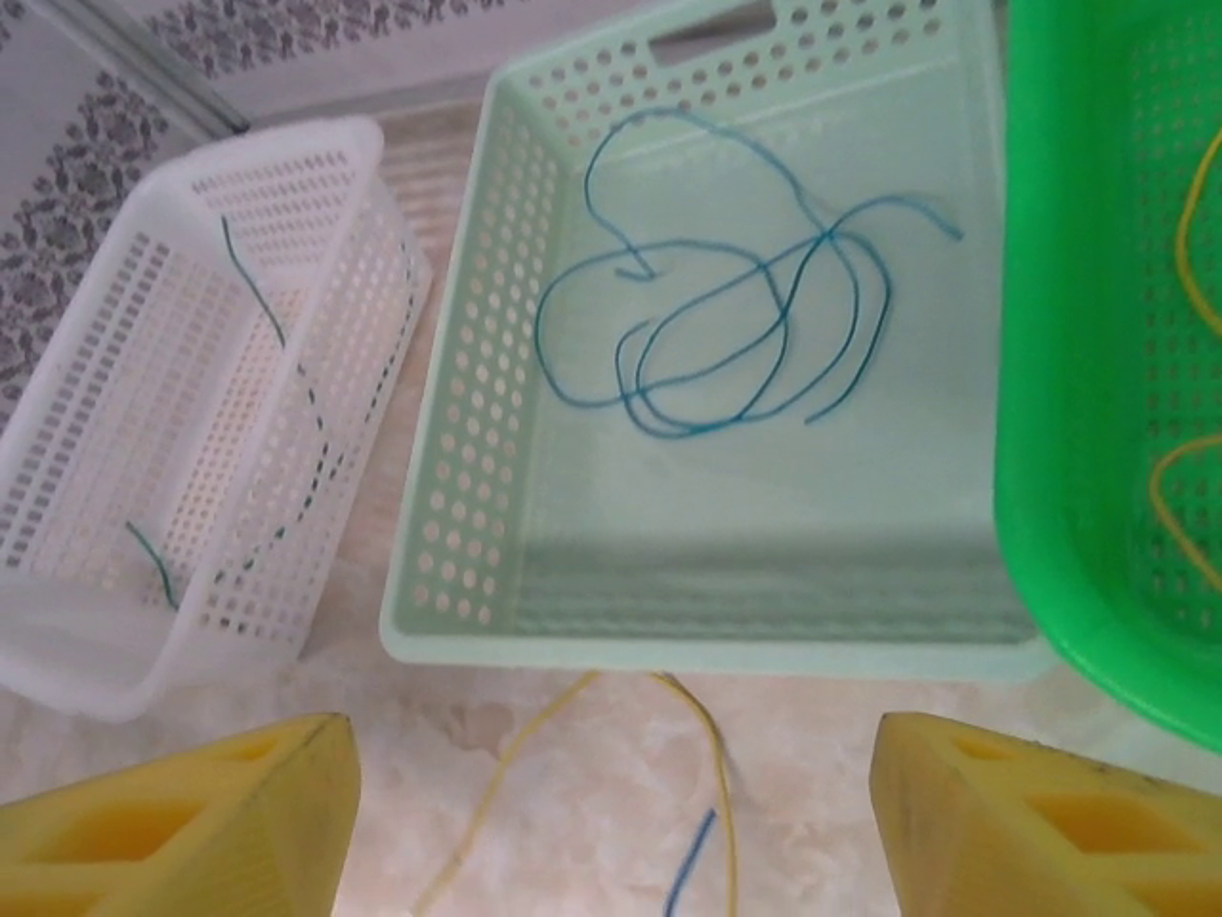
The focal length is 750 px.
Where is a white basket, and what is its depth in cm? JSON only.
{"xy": [167, 419], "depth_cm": 55.3}
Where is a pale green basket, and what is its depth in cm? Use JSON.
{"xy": [569, 539], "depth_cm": 38.5}
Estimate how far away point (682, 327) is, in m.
0.401
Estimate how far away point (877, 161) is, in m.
0.383
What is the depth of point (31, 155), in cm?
65.7
